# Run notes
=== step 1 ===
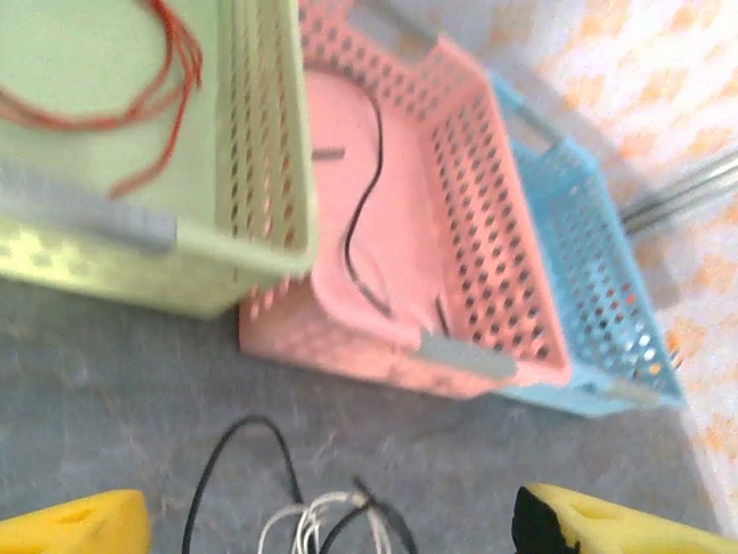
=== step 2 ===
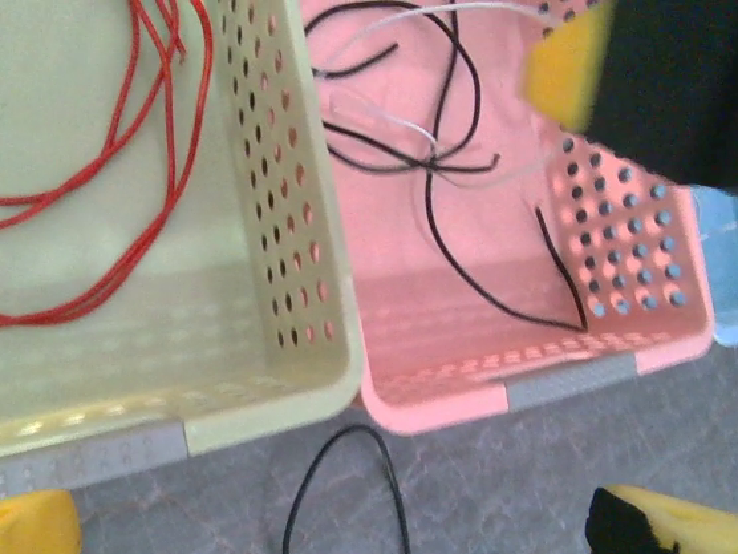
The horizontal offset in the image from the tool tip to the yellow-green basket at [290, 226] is 0.7 inches to the left.
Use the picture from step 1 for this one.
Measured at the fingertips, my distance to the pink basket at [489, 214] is 14.5 inches.
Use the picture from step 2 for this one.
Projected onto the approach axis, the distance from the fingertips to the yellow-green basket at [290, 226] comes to 5.5 inches.
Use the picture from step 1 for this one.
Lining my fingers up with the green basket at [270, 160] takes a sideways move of 1.3 inches to the left.
